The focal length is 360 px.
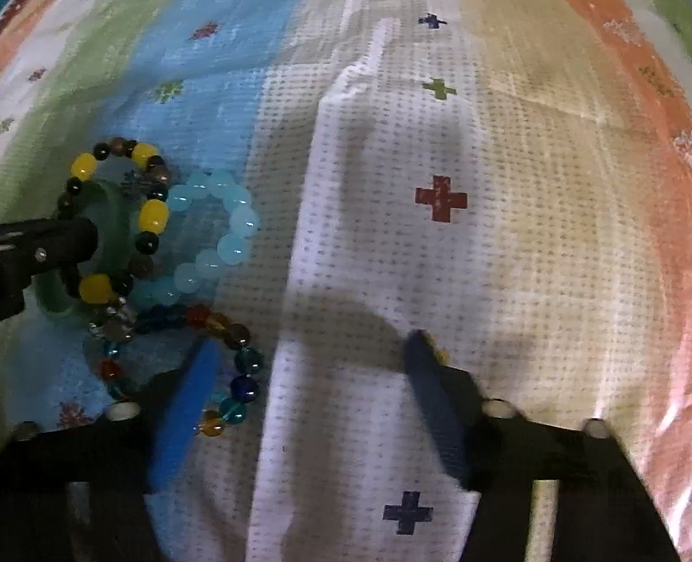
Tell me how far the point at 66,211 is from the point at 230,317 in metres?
0.098

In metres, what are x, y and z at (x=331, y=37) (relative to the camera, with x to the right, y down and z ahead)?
(-0.005, -0.129, 0.160)

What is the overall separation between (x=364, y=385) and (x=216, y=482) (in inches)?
2.55

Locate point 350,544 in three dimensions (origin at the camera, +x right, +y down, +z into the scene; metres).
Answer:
(0.004, 0.091, 0.099)

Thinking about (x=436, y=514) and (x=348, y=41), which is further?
(x=348, y=41)

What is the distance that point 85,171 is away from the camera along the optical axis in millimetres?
135

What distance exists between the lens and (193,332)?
0.125 meters

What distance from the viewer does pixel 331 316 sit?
0.123 metres

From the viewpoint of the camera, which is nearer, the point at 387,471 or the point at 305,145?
the point at 387,471

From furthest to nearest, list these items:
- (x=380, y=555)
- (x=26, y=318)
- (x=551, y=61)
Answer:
1. (x=551, y=61)
2. (x=26, y=318)
3. (x=380, y=555)

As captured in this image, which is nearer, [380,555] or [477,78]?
[380,555]

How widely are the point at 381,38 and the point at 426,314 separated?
0.142 m

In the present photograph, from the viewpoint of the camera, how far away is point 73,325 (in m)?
0.129

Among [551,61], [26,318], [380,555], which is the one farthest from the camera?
[551,61]

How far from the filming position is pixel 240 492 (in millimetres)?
107

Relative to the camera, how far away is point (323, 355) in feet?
0.392

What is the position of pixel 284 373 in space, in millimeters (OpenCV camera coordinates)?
(-20, 32, 118)

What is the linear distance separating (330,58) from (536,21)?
14.7 cm

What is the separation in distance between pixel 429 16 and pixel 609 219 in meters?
0.147

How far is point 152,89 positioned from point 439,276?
7.17 inches

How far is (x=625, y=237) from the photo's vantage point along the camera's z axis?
0.411 ft

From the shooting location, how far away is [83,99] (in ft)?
0.553

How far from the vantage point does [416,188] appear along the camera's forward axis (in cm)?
13.3
